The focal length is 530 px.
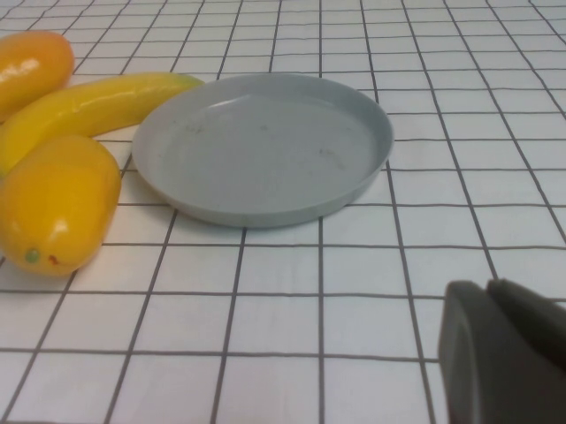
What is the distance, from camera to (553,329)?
0.09 meters

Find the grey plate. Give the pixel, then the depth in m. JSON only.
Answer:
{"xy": [265, 147], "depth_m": 0.416}

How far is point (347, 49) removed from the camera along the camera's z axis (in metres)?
0.56

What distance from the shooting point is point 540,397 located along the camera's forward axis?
71 millimetres

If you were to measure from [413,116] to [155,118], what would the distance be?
0.696ft

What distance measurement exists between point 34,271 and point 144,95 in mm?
203

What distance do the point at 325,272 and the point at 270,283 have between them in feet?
0.11

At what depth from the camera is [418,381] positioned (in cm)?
25.8

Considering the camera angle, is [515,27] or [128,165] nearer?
[128,165]

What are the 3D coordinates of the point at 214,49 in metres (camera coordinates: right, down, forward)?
(-0.072, -0.186, 0.577)

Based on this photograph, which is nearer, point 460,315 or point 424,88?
point 460,315

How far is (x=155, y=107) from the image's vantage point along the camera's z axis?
0.45 m

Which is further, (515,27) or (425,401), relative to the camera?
(515,27)

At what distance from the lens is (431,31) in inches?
23.09

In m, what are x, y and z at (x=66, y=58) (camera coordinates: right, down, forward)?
(-0.190, -0.146, 0.480)

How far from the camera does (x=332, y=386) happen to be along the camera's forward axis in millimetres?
258

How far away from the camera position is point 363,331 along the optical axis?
28.2cm

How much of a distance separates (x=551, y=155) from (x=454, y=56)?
7.10 inches
